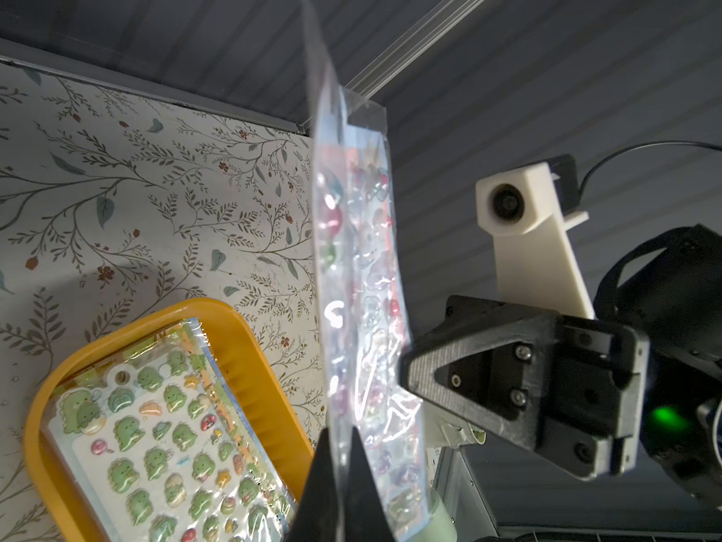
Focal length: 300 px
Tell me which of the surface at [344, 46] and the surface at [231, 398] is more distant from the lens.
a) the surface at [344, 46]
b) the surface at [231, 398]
a)
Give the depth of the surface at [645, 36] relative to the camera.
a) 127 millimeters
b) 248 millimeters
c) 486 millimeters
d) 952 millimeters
c)
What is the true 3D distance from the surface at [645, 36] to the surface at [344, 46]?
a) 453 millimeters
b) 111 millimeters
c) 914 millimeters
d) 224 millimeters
a)
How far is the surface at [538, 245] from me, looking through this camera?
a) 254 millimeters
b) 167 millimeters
b)
